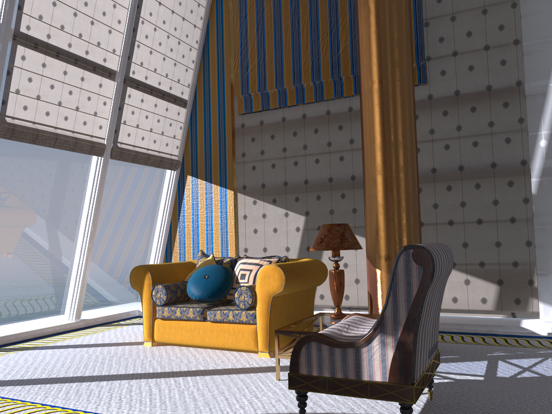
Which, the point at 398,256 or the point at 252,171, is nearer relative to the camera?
the point at 398,256

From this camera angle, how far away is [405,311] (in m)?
2.32

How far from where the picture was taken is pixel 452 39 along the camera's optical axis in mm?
5722

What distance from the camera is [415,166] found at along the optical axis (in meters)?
4.24

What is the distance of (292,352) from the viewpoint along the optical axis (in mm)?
2552

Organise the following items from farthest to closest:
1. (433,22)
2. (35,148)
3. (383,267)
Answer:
(35,148)
(433,22)
(383,267)

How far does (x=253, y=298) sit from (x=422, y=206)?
260 centimetres

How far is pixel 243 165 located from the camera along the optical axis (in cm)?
691

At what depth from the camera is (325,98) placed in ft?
20.8

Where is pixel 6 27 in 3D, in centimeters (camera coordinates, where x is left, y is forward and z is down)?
(271, 463, -179)

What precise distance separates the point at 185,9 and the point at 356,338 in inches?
230

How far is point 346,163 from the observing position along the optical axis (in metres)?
6.23

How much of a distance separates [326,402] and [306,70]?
458 centimetres

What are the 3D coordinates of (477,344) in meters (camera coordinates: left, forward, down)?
(-1.79, 4.49, 1.24)

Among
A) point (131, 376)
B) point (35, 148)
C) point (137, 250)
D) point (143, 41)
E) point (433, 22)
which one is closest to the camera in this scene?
point (131, 376)

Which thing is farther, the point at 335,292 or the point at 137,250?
the point at 137,250

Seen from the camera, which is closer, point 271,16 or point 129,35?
point 129,35

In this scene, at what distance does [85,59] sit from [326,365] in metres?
4.71

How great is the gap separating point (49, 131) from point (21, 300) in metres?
24.5

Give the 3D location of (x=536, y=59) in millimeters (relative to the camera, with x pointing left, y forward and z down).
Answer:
(-2712, 5181, -1658)

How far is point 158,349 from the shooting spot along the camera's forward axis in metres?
4.67

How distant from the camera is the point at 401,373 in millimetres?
2297

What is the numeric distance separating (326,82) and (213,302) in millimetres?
3311
